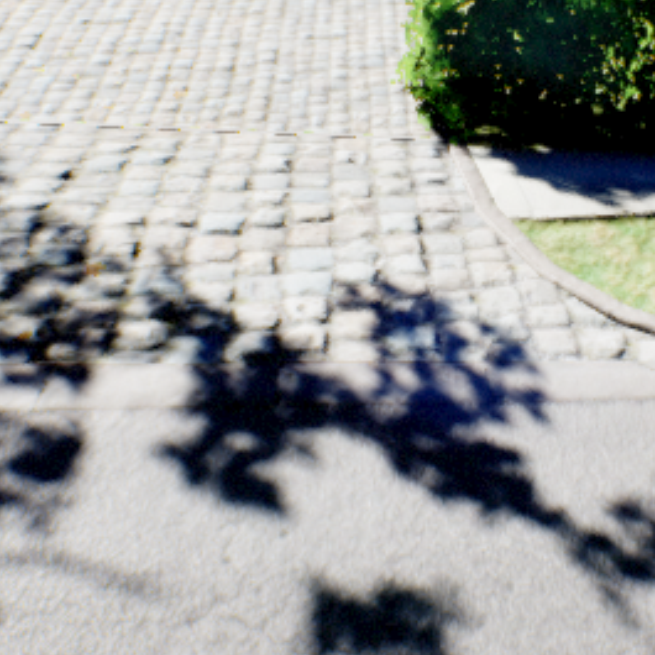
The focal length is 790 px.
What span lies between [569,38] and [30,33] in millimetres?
5943

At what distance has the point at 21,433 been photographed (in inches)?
199

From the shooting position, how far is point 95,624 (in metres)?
4.21

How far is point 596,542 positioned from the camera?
14.4 ft

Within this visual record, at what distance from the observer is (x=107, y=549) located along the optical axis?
4.48m

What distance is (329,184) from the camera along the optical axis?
7.14 metres

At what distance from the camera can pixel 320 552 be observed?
4.41m

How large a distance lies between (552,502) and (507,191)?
330cm

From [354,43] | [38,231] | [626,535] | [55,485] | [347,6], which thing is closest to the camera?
[626,535]

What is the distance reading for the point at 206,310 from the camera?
5.83 metres

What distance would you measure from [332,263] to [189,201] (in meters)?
1.42

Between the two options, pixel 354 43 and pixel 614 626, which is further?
pixel 354 43

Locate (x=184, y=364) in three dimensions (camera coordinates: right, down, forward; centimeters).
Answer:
(-84, 18, 544)

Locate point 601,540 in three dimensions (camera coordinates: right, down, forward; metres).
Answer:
(1.51, 1.15, 4.39)

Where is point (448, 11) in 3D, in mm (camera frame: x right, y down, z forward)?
(1097, -2942, 6964)

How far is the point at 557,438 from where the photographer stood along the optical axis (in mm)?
4919

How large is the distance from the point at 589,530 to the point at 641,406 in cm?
107

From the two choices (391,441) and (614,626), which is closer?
(614,626)

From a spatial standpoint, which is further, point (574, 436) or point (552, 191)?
point (552, 191)

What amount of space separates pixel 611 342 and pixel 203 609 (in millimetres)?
3107

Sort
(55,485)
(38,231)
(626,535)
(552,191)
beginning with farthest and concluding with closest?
(552,191) > (38,231) > (55,485) > (626,535)

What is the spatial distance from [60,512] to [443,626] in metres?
2.02

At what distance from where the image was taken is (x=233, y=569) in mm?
4366
